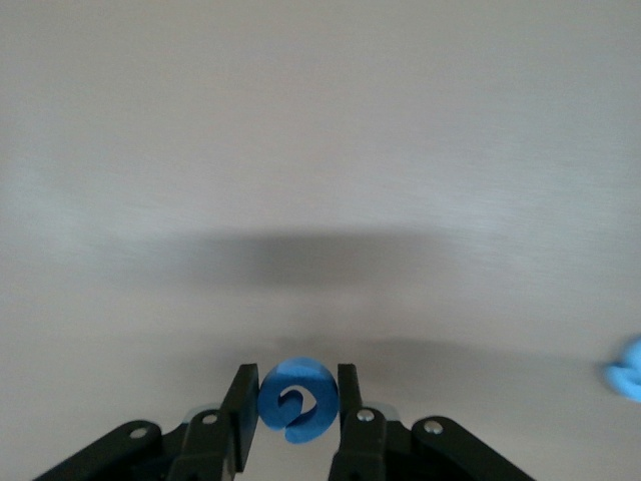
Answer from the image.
Which one is deeper in the image, pixel x=556, y=398 or pixel x=34, y=322? Answer: My answer is pixel x=34, y=322.
How far away from the viewer does pixel x=458, y=427 sit? Answer: Roughly 10.9 cm from the viewpoint.
Report the point-to-point distance between pixel x=316, y=457 and pixel x=556, y=398. Answer: roughly 12.4 cm
How far is it from pixel x=458, y=427 over to pixel x=383, y=243? Answer: Roughly 10.4 cm.
Tell me the distance from the viewpoint to pixel x=383, y=243. Answer: Pixel x=383, y=243 sits about 19.8 cm away.
